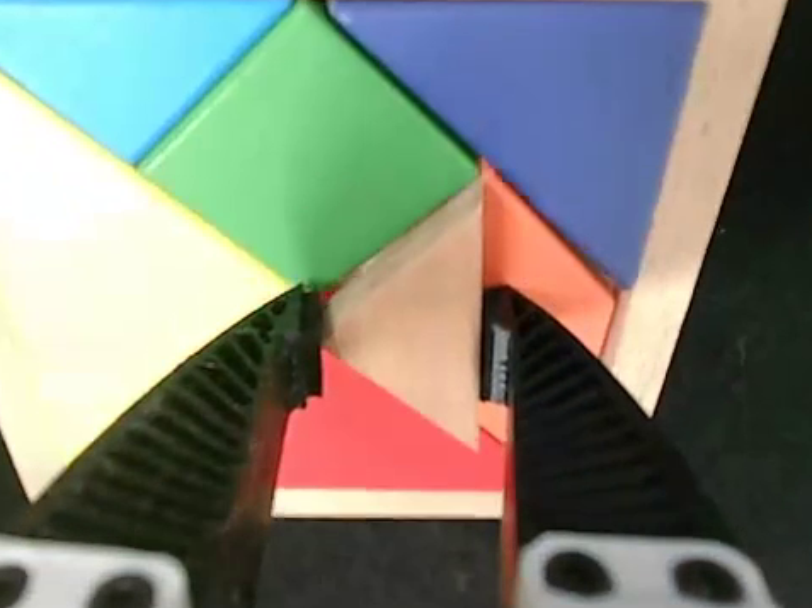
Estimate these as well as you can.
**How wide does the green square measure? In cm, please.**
3.6

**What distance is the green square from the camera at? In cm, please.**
11.5

